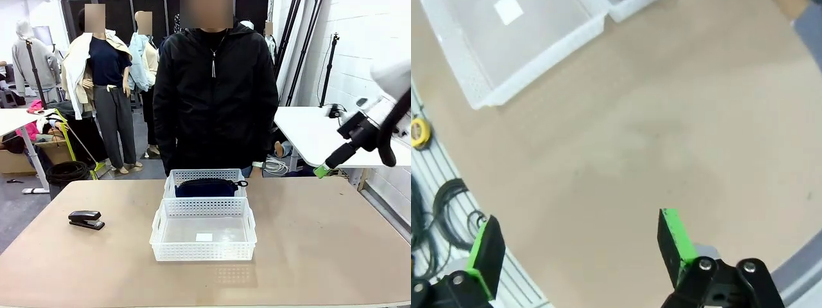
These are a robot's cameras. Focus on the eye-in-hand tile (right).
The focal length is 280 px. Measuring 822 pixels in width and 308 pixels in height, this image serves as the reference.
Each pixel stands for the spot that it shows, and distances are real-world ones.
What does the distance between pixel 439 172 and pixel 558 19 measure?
15.29 inches

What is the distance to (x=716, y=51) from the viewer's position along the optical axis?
0.353 metres

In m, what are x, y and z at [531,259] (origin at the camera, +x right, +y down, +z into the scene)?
(-0.134, 0.168, 0.408)

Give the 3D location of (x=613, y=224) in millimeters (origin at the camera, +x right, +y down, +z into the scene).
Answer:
(-4, 100, 387)

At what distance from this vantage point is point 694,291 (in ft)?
0.282

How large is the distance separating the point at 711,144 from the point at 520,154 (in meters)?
0.277

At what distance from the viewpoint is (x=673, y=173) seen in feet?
1.244

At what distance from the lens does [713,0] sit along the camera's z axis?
348 millimetres

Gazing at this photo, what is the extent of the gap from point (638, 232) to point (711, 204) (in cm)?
11.0

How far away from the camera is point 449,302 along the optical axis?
0.268ft

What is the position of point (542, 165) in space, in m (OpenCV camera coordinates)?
(-0.110, 0.016, 0.401)

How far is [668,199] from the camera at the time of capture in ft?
1.237

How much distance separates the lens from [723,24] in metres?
0.348

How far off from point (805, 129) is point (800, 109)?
29 mm

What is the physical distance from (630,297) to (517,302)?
23.7 cm

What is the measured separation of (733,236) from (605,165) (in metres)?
0.208

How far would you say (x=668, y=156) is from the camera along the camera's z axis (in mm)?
380

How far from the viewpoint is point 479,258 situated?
10.4cm
